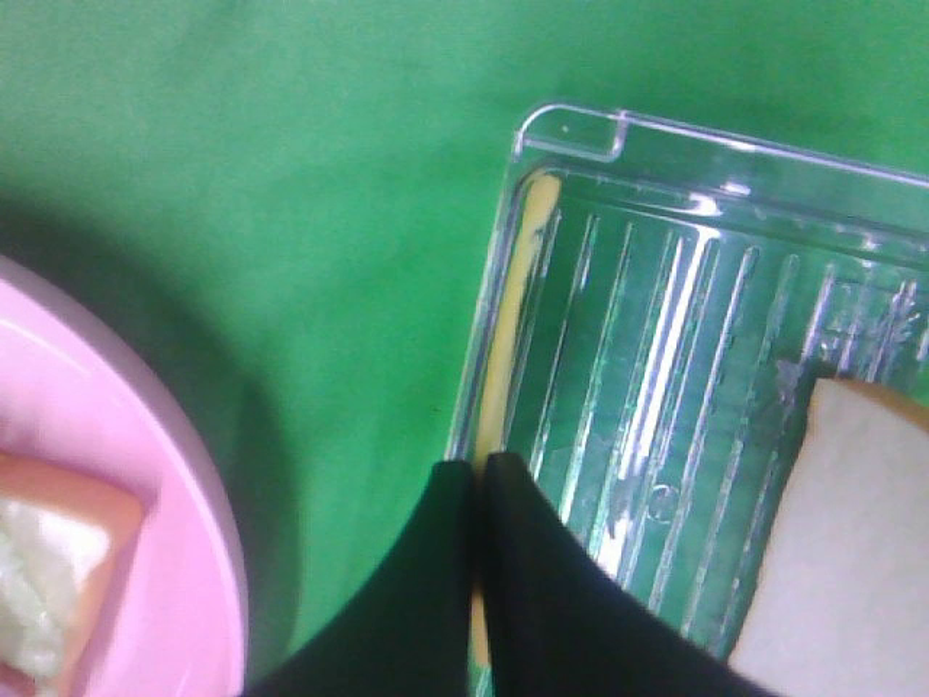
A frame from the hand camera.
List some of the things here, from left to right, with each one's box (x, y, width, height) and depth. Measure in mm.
- pink plate: [0, 257, 247, 440]; 205 mm
- bread slice: [0, 455, 142, 242]; 182 mm
- clear plastic container: [447, 105, 482, 553]; 199 mm
- bread slice: [729, 380, 200, 317]; 178 mm

